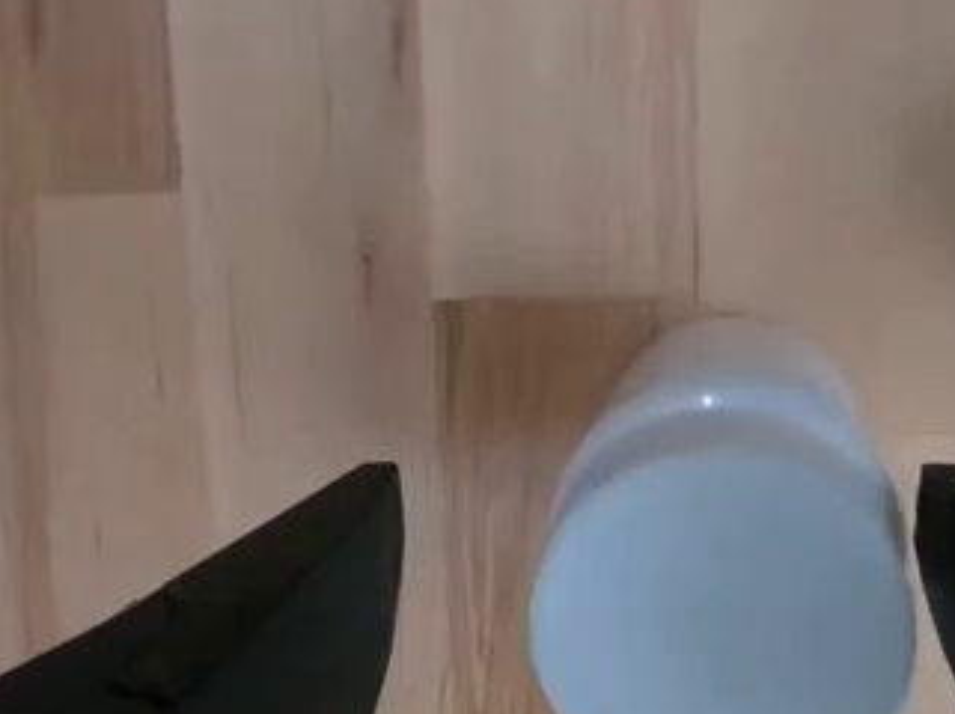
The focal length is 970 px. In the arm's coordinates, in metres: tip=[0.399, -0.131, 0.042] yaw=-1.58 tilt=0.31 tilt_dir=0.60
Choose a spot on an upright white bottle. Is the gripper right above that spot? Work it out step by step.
Upright white bottle: pixel (721, 575)
Where the gripper would land: (675, 499)
Gap right in the picture ≈ 0.006 m
Gap up in the picture ≈ -0.001 m
Picture right, in the arm's axes = (cos(yaw), sin(yaw)) = (cos(-1.58), sin(-1.58)) = (-0.009, -1.000)
Picture up, in the arm's axes = (-sin(yaw), cos(yaw)) = (1.000, -0.009)
Move = gap right * picture right + gap up * picture up = 0.006 * (-0.009, -1.000) + (-0.001) * (1.000, -0.009) = (-0.001, -0.006) m
Target = tip + move = (0.399, -0.131) + (-0.001, -0.006) = (0.398, -0.137) m
Length of the move = sqrt((-0.001)^2 + (-0.006)^2) = 0.006 m
Lined up (within 0.02 m)? 0.006 < 0.02, so yes
